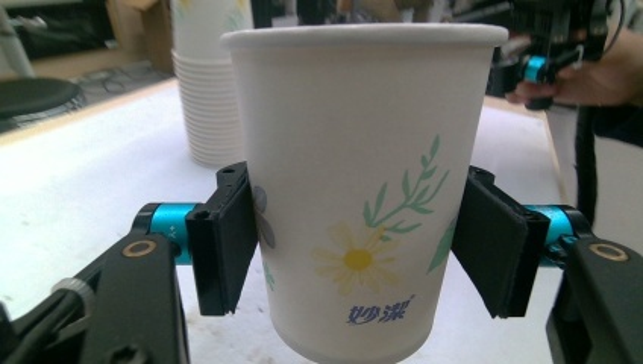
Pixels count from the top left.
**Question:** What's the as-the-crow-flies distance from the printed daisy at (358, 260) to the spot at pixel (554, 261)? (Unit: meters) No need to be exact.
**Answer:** 0.04m

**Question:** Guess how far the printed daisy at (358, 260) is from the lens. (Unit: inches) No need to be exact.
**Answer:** 3in

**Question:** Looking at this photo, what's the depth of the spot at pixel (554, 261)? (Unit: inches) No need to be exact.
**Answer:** 3in

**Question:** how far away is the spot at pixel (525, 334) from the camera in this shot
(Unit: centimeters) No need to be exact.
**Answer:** 19cm

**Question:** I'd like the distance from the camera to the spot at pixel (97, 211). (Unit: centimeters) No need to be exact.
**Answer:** 26cm

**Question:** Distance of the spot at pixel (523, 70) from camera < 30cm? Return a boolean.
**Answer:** true

